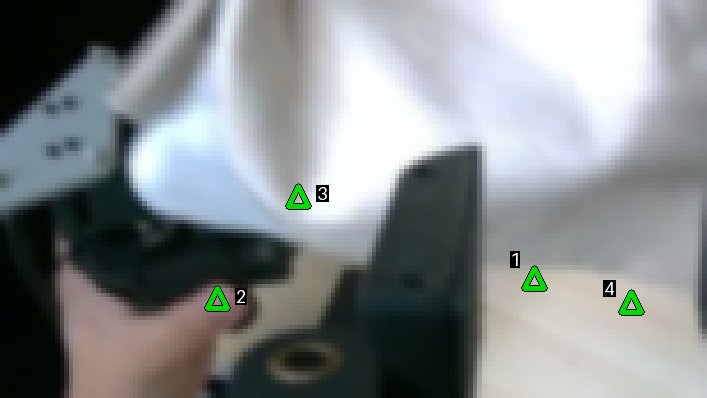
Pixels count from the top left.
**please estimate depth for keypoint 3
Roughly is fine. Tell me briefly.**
The z-distance from the camera to keypoint 3 is 209 mm.

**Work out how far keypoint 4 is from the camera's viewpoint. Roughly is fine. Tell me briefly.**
The scene depth at keypoint 4 is 353 mm.

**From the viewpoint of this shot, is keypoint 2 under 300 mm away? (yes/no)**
no

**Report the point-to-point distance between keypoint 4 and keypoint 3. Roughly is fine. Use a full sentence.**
Measured in 3D, the distance from keypoint 4 to keypoint 3 is 196 mm.

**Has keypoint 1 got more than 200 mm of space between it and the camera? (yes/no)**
yes

